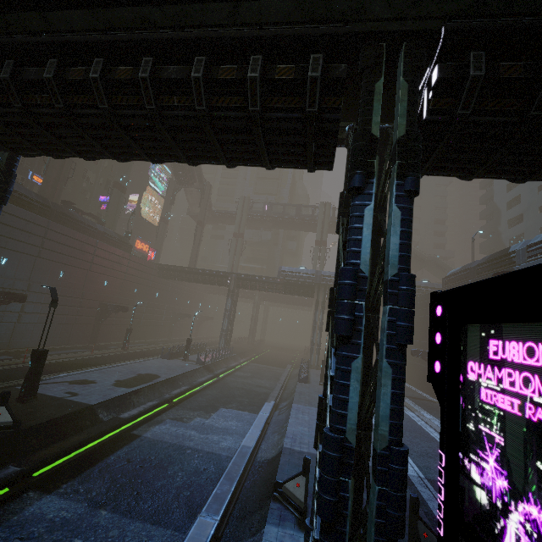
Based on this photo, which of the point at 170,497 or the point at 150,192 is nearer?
the point at 170,497

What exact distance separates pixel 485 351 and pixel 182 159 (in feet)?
29.0

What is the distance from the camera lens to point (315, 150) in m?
7.29

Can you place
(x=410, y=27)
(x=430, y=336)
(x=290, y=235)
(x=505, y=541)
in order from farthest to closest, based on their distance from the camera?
(x=290, y=235) → (x=410, y=27) → (x=430, y=336) → (x=505, y=541)

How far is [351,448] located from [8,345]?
30912 millimetres

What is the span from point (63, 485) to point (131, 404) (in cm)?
737

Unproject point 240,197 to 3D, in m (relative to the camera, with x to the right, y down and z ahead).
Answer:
(-6.23, -15.18, 56.16)

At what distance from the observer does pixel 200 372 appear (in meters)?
27.5

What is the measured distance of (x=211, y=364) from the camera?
3105cm

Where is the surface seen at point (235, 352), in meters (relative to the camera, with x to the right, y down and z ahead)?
(-5.67, 13.19, 43.75)

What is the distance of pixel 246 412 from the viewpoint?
1967cm

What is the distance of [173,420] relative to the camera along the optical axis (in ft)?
53.5

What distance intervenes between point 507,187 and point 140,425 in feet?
188

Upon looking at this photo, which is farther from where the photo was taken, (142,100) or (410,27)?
(142,100)

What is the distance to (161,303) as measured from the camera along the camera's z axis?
4691 cm

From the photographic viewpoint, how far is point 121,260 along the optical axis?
3556 cm

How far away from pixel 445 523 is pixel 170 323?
5157 centimetres

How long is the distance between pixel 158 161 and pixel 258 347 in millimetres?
54713

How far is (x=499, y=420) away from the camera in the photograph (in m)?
2.14

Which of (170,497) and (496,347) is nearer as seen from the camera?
(496,347)

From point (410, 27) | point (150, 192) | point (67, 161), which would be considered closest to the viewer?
point (410, 27)

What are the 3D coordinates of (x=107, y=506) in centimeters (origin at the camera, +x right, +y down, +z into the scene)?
(-532, 763, 880)

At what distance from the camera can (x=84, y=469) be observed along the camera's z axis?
10.5 m
